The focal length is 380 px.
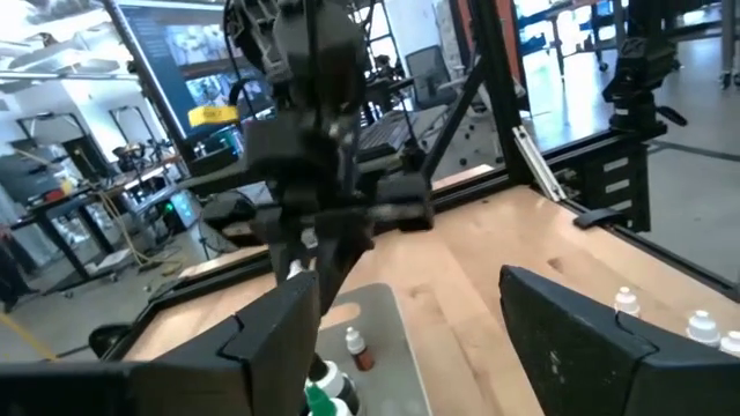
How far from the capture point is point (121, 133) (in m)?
4.517

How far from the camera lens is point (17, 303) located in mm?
3961

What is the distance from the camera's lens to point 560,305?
0.256 ft

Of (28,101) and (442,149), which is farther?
(28,101)

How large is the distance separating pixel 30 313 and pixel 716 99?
6246 millimetres

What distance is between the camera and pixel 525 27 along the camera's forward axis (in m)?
4.193

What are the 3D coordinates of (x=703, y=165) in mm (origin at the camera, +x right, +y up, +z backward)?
(1866, 261, -2090)

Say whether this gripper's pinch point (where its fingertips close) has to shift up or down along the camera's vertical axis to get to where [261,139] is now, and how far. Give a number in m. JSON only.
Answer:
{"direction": "up", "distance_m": 0.067}

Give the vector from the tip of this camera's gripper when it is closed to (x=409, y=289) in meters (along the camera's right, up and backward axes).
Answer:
(0.039, -0.083, -0.387)

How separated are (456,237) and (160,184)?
187.14 inches

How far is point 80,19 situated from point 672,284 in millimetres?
5601

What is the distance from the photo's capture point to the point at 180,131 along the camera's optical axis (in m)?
1.100

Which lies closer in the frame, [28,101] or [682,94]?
[682,94]

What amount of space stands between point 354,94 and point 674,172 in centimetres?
253.7

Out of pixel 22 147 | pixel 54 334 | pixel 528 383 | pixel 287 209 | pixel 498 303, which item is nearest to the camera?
pixel 287 209

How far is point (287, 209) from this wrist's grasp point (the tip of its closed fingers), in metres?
0.185

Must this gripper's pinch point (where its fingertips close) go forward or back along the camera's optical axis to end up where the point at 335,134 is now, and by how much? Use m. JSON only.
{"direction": "forward", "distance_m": 0.155}

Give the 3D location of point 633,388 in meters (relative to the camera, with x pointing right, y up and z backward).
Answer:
(0.042, -0.028, -0.060)

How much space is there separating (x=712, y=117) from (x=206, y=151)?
327.2 centimetres

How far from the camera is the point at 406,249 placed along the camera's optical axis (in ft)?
1.979

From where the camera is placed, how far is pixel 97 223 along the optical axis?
399.9cm

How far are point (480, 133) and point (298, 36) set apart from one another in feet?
11.772

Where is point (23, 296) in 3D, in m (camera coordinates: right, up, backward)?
(-3.663, -0.885, -3.889)

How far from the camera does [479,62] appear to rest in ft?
2.016

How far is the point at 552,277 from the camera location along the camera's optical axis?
424mm

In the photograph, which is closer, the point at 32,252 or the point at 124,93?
the point at 32,252

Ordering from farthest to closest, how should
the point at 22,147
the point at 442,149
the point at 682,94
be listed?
the point at 22,147 → the point at 682,94 → the point at 442,149
